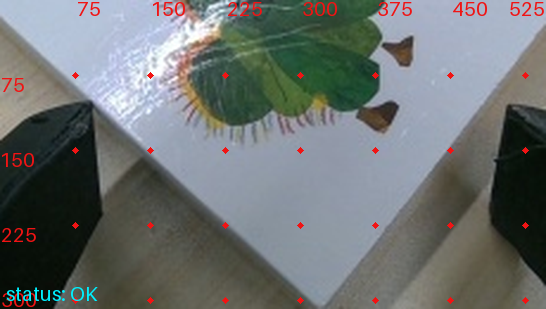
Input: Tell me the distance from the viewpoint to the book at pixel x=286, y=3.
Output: 93 mm
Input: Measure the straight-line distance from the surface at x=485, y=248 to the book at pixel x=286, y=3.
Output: 61 mm
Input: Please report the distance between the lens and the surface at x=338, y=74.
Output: 90 mm
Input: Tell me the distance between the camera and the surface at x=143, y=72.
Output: 89 mm
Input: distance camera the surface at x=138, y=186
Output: 106 mm
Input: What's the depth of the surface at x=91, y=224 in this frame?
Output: 86 mm
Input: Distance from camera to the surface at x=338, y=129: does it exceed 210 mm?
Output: no
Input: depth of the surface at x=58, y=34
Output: 91 mm
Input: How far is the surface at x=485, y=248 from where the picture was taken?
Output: 104 mm
